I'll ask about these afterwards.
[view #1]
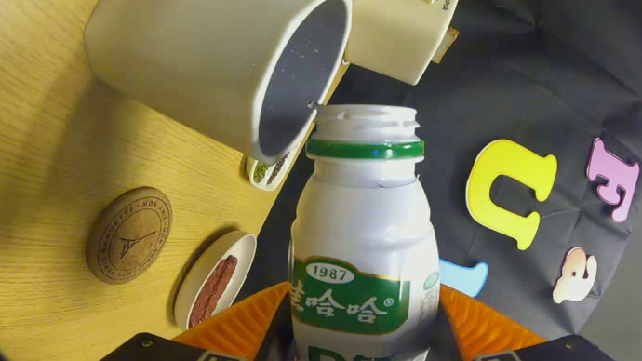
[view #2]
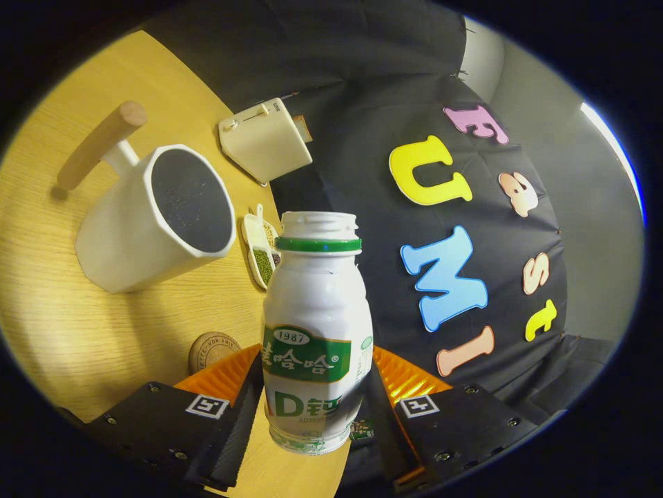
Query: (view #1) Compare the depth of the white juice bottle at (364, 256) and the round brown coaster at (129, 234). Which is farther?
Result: the round brown coaster
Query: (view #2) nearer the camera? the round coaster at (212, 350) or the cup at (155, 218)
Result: the cup
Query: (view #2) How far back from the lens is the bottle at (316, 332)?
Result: 8.3 cm
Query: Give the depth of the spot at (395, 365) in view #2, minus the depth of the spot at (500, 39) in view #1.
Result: -57.1 cm
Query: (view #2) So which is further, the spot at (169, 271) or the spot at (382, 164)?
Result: the spot at (382, 164)
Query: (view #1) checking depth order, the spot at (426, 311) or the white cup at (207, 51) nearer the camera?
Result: the white cup at (207, 51)
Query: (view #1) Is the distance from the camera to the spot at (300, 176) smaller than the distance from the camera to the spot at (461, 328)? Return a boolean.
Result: false
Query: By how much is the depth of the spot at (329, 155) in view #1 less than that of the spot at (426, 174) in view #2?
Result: 61.4 cm
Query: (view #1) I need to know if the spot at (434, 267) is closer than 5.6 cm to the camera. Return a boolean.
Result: false
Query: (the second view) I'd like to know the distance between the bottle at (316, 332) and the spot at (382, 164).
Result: 75.4 cm
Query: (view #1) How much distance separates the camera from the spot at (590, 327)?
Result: 66.3 cm
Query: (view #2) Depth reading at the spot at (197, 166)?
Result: 11.1 cm
